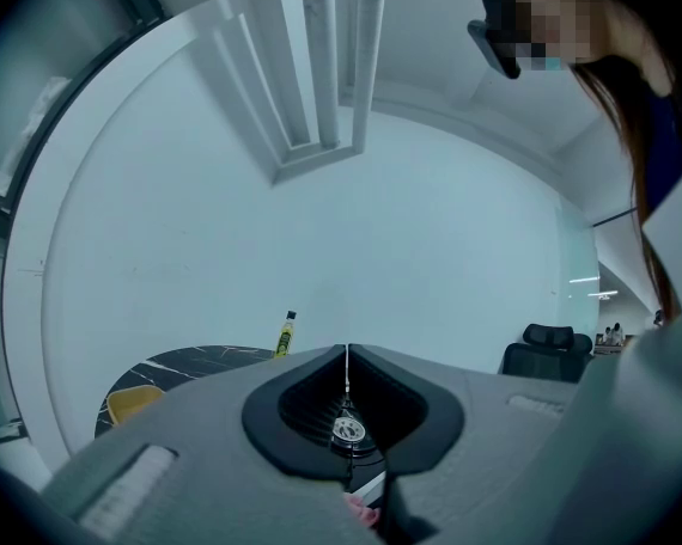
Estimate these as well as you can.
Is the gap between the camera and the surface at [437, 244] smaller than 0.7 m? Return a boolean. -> false
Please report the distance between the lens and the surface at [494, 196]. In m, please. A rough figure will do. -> 1.04 m
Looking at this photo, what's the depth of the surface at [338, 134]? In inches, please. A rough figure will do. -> 41 in
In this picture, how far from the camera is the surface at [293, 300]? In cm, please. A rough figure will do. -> 101 cm
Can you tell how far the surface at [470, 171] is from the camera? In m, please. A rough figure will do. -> 1.07 m
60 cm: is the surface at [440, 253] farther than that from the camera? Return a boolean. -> true
